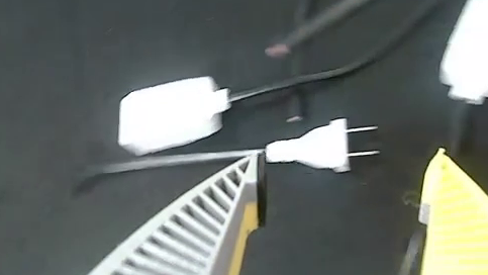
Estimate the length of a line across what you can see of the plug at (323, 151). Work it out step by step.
Real size: about 2.0 cm
Edge pixels: (315, 129), (329, 168)
Apparent size = sqrt((329 - 315)^2 + (168 - 129)^2) = 41 px
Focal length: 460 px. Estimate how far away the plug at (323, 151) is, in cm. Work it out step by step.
Depth = focal length * real size / apparent size = 460 * 2.0 / 41 = 22.4 cm
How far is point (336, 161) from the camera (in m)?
0.218
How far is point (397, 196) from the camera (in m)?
0.216
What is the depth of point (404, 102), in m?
0.235
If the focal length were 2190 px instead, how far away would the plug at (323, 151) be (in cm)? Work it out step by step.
Depth = focal length * real size / apparent size = 2190 * 2.0 / 41 = 106.8 cm
